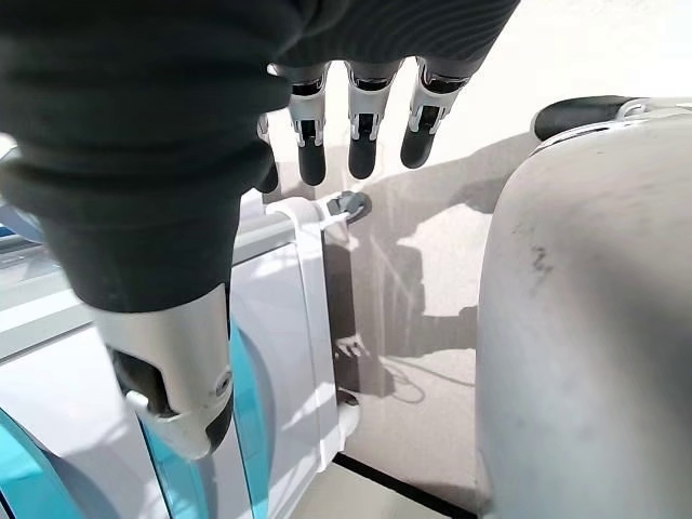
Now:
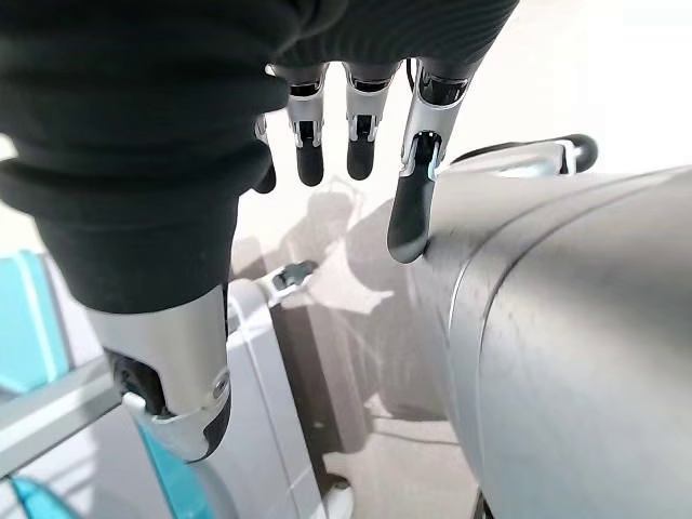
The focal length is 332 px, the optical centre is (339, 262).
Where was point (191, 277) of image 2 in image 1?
on the gripper
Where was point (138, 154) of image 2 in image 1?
on the gripper
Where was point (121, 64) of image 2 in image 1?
on the gripper
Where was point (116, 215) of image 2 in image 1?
on the gripper
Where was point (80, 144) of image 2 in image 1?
on the gripper
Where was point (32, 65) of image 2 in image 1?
on the gripper
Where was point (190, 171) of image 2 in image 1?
on the gripper
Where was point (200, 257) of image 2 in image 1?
on the gripper
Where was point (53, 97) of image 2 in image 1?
on the gripper
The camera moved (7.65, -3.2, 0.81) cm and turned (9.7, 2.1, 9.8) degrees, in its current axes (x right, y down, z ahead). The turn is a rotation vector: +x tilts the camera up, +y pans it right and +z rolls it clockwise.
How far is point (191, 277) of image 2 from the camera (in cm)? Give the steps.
In image 1: it moves with the camera, so can't triangulate
Depth by eye ~ 5.7 cm
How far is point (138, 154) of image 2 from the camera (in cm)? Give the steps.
In image 1: it moves with the camera, so can't triangulate
Depth by eye ~ 4.4 cm
